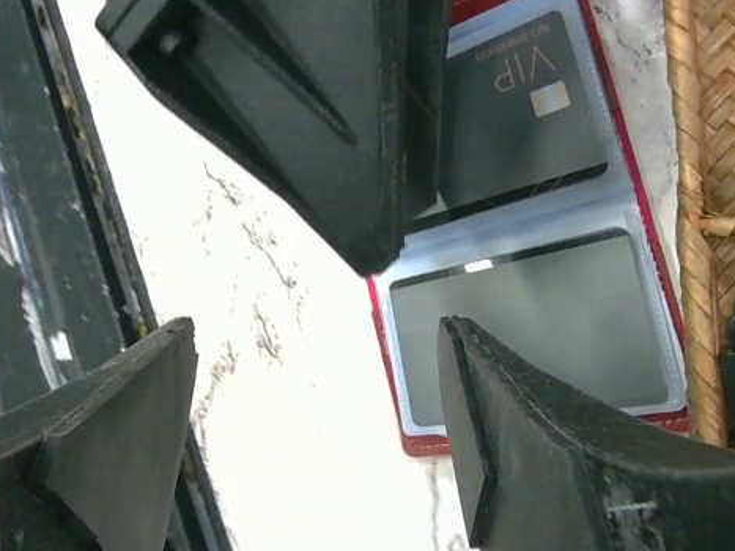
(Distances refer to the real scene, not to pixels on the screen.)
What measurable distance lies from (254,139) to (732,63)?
14.3 cm

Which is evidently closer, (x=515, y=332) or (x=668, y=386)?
(x=668, y=386)

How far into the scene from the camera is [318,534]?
266 mm

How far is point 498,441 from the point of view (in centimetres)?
10.4

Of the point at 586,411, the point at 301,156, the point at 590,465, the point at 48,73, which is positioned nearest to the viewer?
the point at 590,465

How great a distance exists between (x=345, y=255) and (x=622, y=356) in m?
0.104

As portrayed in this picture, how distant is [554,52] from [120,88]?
0.226 meters

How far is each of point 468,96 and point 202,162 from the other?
138 millimetres

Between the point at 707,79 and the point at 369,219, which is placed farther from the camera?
the point at 707,79

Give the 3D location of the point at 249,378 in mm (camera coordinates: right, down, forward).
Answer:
(-54, 47, 281)

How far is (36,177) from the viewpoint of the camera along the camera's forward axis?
0.355 m

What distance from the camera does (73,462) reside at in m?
0.083

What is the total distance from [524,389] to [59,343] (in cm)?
32.4

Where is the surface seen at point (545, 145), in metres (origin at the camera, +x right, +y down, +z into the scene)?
(0.057, -0.042, 0.199)

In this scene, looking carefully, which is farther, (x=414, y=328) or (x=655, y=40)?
(x=414, y=328)

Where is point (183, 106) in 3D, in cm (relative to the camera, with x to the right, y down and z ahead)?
(-4.1, -3.8, 13.5)

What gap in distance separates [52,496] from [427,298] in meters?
0.170

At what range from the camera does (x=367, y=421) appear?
25.1cm

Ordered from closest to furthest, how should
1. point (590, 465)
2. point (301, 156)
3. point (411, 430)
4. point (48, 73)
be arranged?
point (590, 465)
point (301, 156)
point (411, 430)
point (48, 73)

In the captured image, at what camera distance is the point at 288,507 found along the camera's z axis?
0.273 m

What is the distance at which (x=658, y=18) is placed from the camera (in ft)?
0.628

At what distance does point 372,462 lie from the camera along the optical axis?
25.1 cm

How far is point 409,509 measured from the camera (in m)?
0.243
